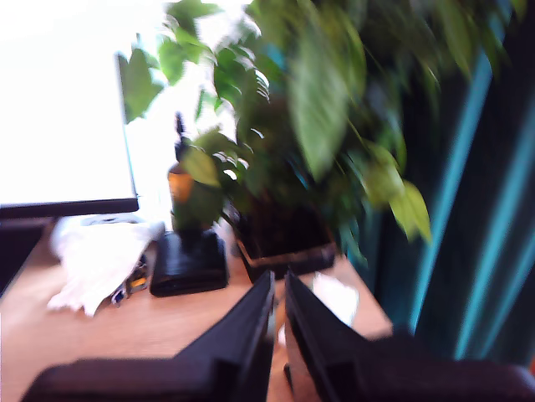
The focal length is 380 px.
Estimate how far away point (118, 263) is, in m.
0.48
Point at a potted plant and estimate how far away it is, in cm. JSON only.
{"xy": [314, 87], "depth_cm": 21.7}
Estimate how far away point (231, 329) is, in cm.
9.0
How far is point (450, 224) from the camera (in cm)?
69.6
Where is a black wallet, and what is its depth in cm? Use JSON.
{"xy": [190, 265], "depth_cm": 49.1}
